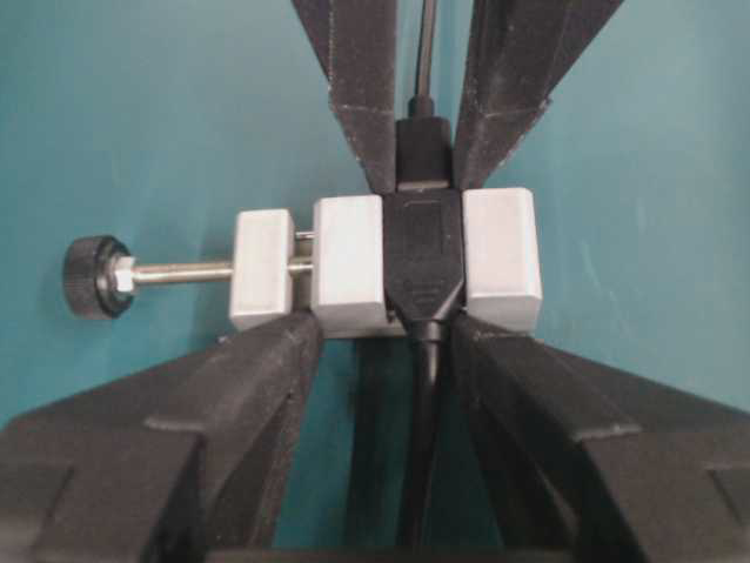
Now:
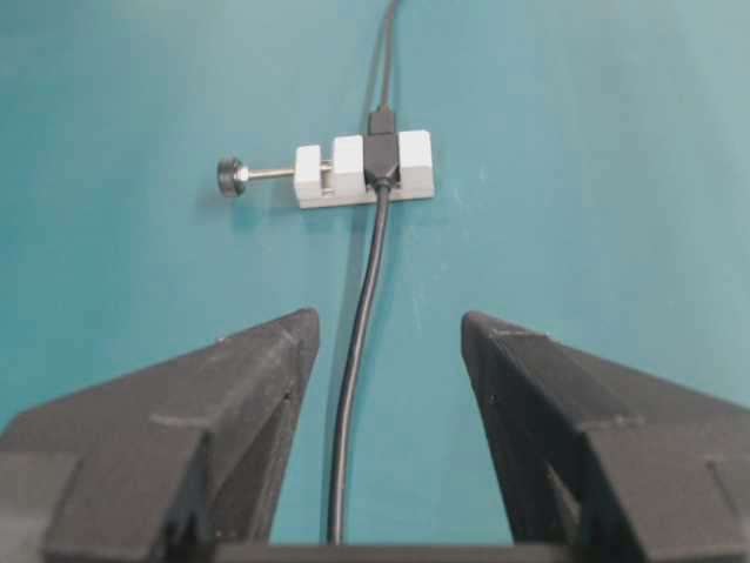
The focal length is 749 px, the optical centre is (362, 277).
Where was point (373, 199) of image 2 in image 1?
[403, 335]
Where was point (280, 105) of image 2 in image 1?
[217, 62]
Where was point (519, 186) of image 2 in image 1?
[713, 313]
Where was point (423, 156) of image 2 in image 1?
[520, 275]
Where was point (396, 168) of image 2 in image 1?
[458, 292]
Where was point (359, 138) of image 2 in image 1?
[374, 205]
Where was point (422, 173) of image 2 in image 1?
[518, 307]
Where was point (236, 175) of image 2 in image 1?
[106, 280]
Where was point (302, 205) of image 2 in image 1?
hidden
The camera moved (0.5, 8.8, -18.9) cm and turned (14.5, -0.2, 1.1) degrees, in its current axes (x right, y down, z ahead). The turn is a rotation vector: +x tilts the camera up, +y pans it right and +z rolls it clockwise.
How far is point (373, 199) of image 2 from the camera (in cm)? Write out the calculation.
Same point in image 1: (403, 335)
Lens distortion: small
With the camera's turn undone = (403, 335) rotated by (-14.5, 0.2, -1.1) degrees = (411, 533)
Shift in y = 533 - 199 = 334 px
Pixels from centre = 533 - 277 = 256 px
Depth = (focal length × move down - pixels from centre × move ahead) / shift = (749 × 8.8 - 256 × (-18.9)) / 334 = (6591.2 - (-4838.4)) / 334 = 11429.6 / 334 = 34.2 cm
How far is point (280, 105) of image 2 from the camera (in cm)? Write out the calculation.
Same point in image 1: (217, 62)
Lens distortion: small
With the camera's turn undone = (217, 62) rotated by (-14.5, 0.2, -1.1) degrees = (223, 260)
Shift in y = 260 - 105 = 155 px
Pixels from centre = 260 - 277 = -17 px
Depth = (focal length × move down - pixels from centre × move ahead) / shift = (749 × 8.8 - (-17) × (-18.9)) / 155 = (6591.2 - 321.3) / 155 = 6269.9 / 155 = 40.5 cm
